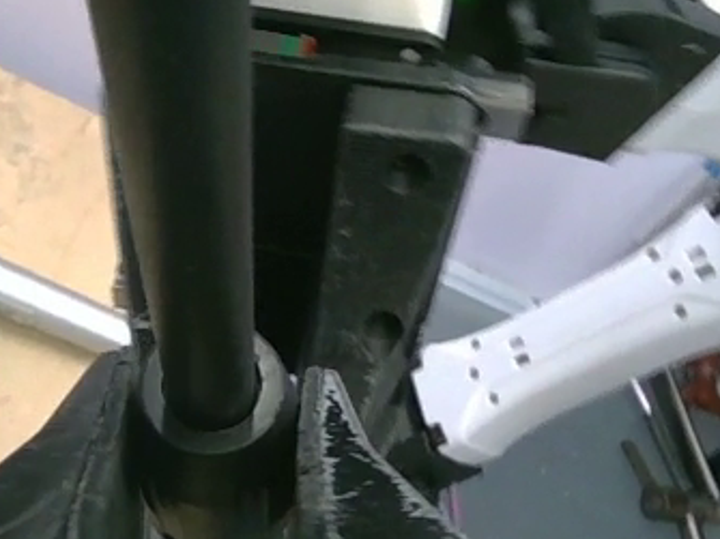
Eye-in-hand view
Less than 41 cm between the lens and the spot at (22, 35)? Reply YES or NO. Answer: NO
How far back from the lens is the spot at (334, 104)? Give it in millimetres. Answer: Close to 165 mm.
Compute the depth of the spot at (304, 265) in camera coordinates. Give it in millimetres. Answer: Its depth is about 181 mm.
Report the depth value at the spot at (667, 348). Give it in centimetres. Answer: 49 cm or so.
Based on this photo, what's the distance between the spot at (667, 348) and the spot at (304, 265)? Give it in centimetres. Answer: About 36 cm.
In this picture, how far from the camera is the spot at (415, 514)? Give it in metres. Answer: Close to 0.09 m.
